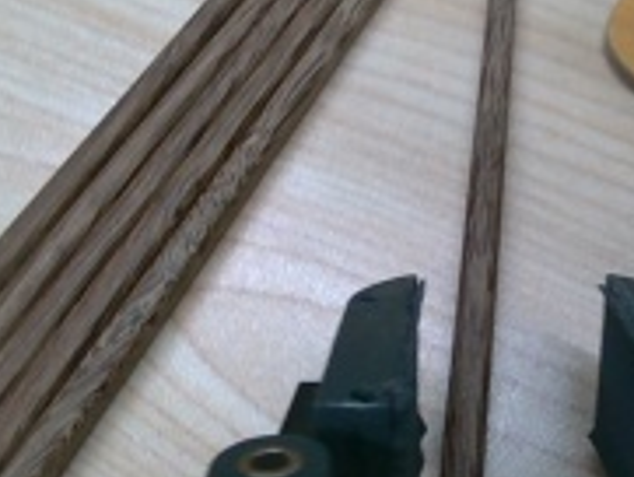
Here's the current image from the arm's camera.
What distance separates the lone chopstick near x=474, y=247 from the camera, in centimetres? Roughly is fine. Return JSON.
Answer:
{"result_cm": 12}
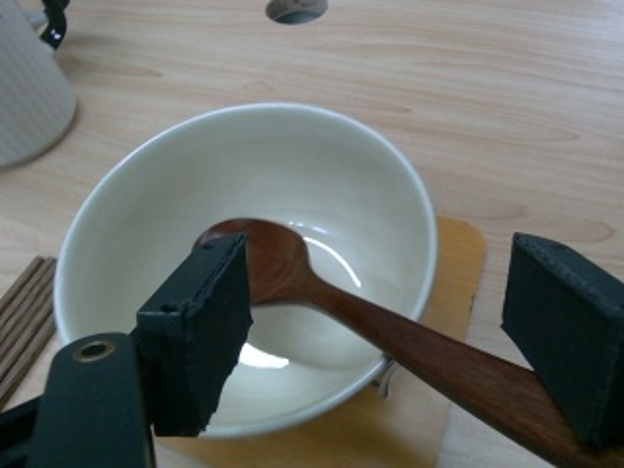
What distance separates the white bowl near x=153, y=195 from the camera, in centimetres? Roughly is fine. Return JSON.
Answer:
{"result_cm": 17}
